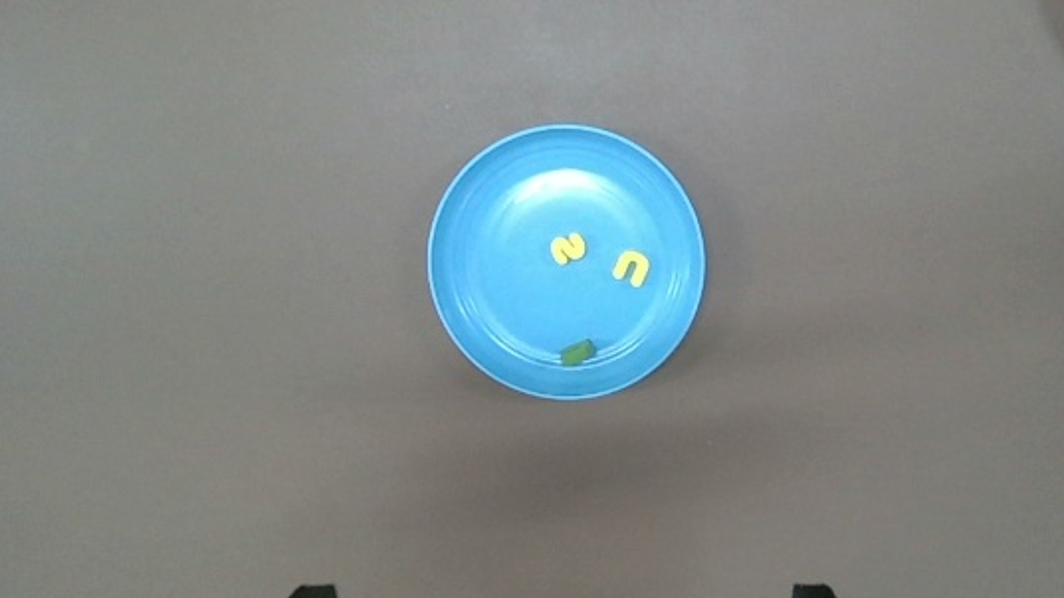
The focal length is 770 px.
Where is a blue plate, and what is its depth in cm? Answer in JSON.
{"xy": [563, 234], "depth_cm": 56.2}
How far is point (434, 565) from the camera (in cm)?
61.3
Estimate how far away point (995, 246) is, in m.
0.576
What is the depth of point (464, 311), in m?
0.563
